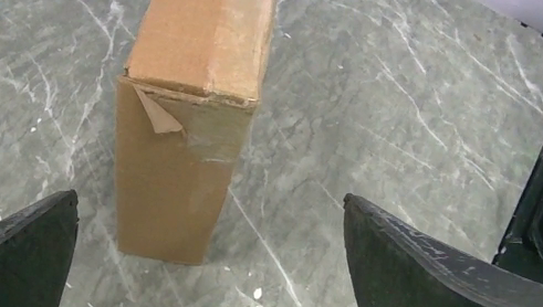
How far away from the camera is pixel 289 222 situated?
38.9 cm

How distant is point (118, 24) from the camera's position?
0.476m

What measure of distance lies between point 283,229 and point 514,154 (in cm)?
26.3

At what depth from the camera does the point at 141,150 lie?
0.779 feet

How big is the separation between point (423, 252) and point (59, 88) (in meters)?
0.392

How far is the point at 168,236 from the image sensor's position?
31.3 cm

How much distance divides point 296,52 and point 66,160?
263mm

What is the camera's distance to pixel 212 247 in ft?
1.183

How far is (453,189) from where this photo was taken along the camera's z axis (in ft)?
1.474

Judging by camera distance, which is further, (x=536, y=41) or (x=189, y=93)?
(x=536, y=41)

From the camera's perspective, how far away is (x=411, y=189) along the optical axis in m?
0.438

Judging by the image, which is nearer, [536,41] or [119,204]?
[119,204]

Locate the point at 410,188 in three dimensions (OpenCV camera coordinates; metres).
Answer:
(0.123, 0.031, 0.439)

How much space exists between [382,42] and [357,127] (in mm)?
140

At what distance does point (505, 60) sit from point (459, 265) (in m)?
0.565

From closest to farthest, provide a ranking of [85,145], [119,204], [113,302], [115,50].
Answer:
[119,204], [113,302], [85,145], [115,50]

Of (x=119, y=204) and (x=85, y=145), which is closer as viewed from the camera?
(x=119, y=204)

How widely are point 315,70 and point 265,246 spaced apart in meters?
0.212

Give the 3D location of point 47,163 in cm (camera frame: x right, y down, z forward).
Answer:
(-18.0, 0.8, 36.7)

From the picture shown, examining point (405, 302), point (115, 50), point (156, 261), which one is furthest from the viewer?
point (115, 50)

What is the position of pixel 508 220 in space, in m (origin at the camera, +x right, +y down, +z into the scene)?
(0.209, 0.059, 0.443)

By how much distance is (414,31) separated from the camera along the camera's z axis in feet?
1.907

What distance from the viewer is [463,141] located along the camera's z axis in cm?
48.8
